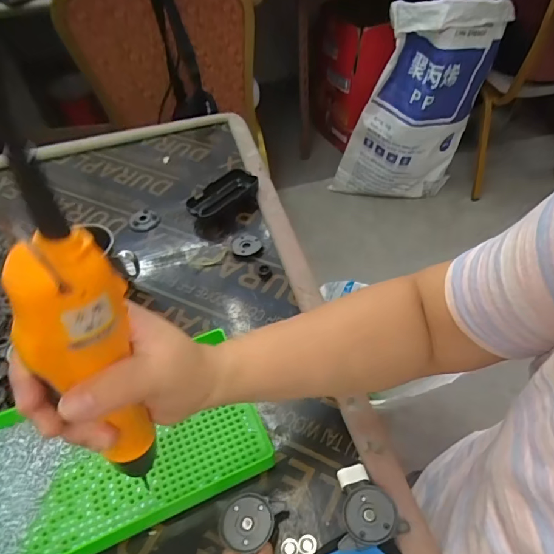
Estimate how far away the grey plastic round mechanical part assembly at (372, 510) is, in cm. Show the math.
Opposite edges: (343, 468), (384, 543)
Real size: about 7.2 cm
Apparent size = sqrt((384 - 343)^2 + (543 - 468)^2) = 85 px
Focal length: about 410 px
Depth = focal length * real size / apparent size = 410 * 7.2 / 85 = 34.7 cm
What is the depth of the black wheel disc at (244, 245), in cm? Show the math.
Opposite edges: (230, 245), (263, 245)
Real size: about 4.4 cm
Apparent size = 263 - 230 = 33 px
Depth = focal length * real size / apparent size = 410 * 4.4 / 33 = 54.7 cm
